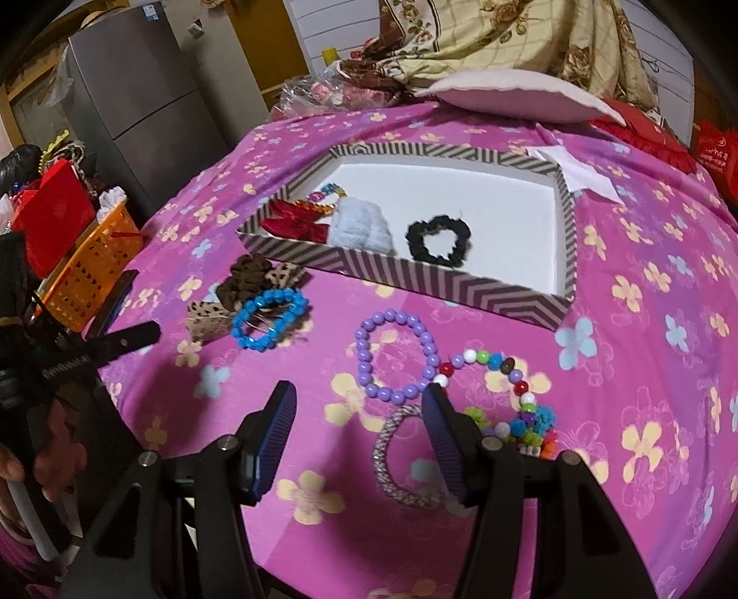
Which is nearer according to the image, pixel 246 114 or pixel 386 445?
pixel 386 445

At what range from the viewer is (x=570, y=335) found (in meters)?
0.163

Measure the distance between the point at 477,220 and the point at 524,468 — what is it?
254 mm

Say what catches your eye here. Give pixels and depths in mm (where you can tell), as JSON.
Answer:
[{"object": "multicolour bead bracelet", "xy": [508, 395]}, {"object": "striped box", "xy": [406, 272], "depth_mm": 208}, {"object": "white paper", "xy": [581, 170]}, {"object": "woven bangle", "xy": [401, 465]}, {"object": "orange basket", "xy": [88, 272]}, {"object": "grey scrunchie", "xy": [362, 228], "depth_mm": 223}]

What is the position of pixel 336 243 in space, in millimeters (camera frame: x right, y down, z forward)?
(-16, -59, 227)

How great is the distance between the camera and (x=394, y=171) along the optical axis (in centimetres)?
35.9

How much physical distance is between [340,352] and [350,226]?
100 millimetres

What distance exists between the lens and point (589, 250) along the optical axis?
0.643ft

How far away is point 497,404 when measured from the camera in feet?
0.516

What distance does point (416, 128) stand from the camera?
462mm

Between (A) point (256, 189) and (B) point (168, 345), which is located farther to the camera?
(A) point (256, 189)

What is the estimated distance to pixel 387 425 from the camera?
0.164 m

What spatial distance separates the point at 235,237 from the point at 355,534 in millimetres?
378

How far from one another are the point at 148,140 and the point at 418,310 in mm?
1409

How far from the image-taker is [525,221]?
0.798ft

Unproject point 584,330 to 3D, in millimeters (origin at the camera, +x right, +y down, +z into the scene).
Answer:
(164, 11, 154)

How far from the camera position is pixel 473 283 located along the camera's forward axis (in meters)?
0.179

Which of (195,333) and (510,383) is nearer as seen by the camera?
(510,383)
